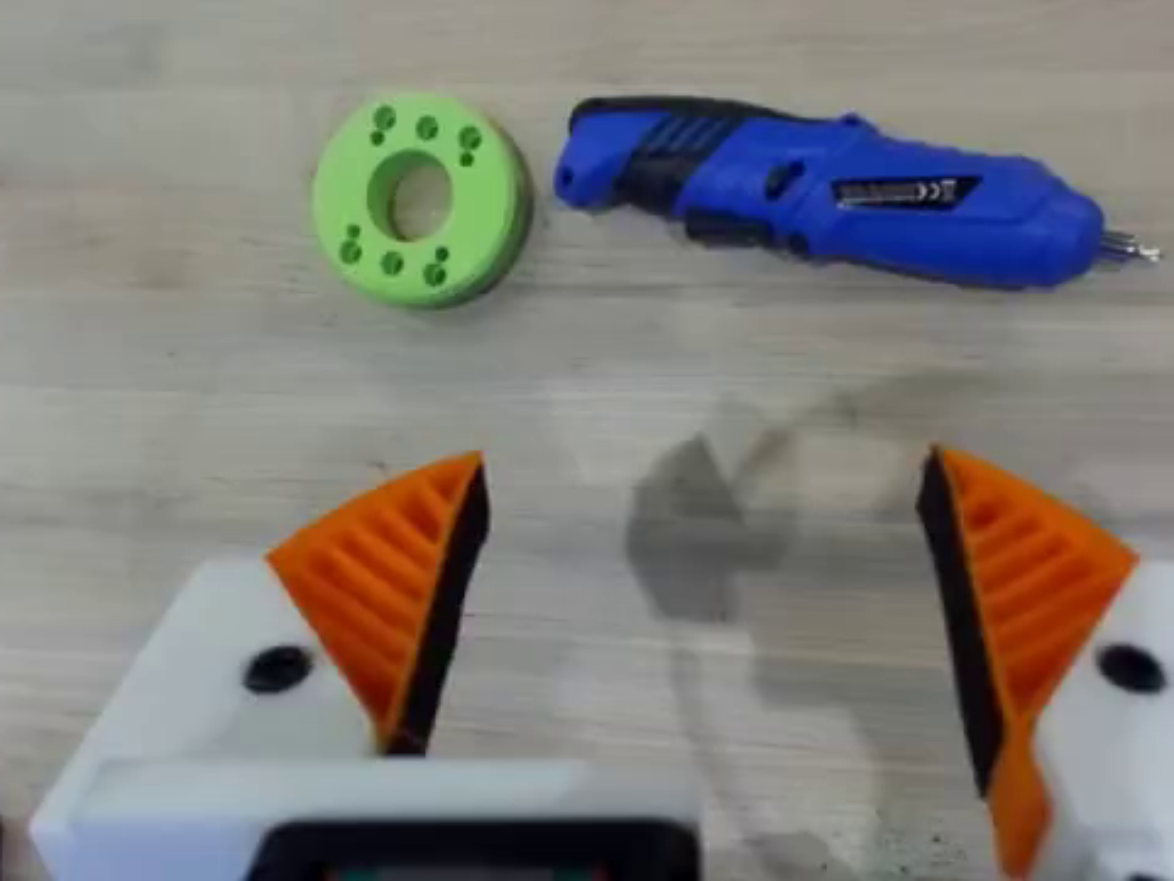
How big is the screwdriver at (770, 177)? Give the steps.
Real span ≈ 21.9 cm
Edges: (566, 145), (1129, 234)
Span in the image = √((1129 − 566)² + (234 − 145)²) = 570 px
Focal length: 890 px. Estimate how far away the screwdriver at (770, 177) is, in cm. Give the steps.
Depth = focal length × real span / span in the image = 890 × 21.9 / 570 = 34.2 cm
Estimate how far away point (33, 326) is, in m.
0.412
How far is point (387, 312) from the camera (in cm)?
38.7
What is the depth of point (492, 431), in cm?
38.0
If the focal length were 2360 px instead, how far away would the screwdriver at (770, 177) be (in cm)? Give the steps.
Depth = focal length × real span / span in the image = 2360 × 21.9 / 570 = 90.7 cm
